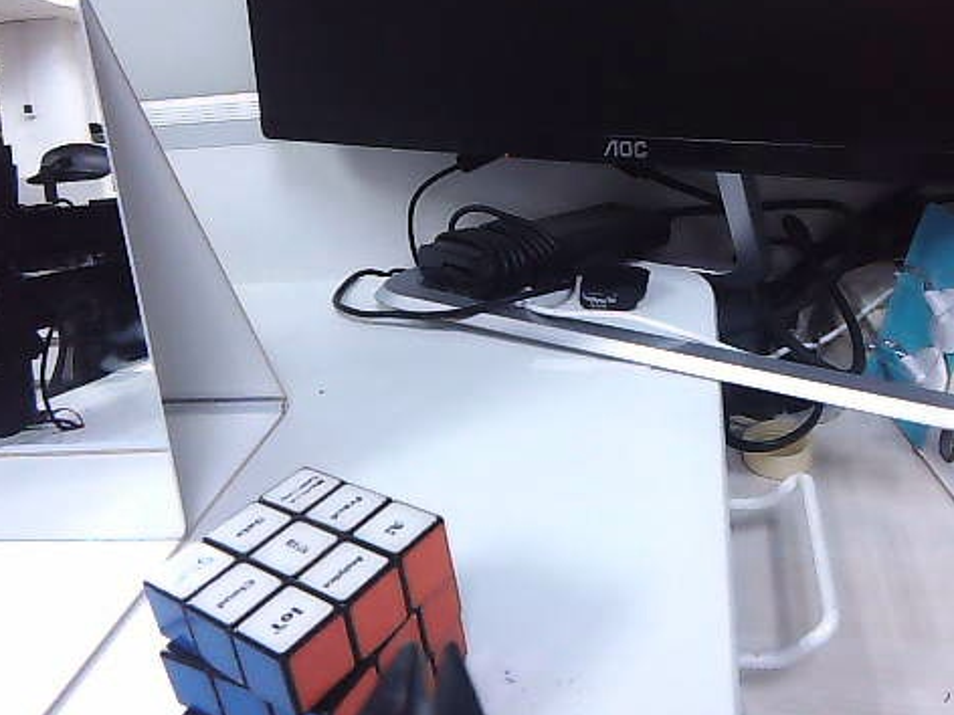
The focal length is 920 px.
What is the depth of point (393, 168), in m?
0.635
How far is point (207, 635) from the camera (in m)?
0.226
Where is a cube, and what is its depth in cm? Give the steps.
Location: (292, 647)
Edges: (252, 690), (333, 608)
Apparent size = √((333 - 252)² + (690 - 608)²) = 115 px
True size ≈ 2.8 cm
Distance from the camera = focal length × true size / apparent size = 920 × 2.8 / 115 = 22.4 cm
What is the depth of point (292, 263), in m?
0.691
